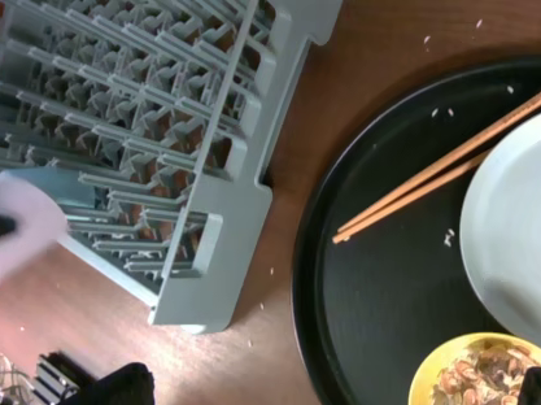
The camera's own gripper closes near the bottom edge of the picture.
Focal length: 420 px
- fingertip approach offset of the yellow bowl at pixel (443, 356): 18.5 cm
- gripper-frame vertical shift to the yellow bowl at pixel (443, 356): down by 15.1 cm
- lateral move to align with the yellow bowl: right by 8.3 cm
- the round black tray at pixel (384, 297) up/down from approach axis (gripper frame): down by 13.8 cm
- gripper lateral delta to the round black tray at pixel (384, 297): right by 4.4 cm
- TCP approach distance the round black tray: 24.7 cm
